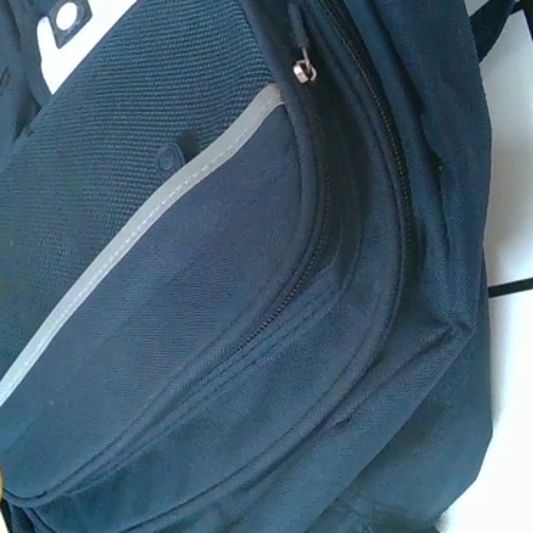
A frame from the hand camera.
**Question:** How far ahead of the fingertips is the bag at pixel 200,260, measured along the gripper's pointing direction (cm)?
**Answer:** 9.7

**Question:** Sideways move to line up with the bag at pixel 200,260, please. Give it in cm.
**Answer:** 2.1 left

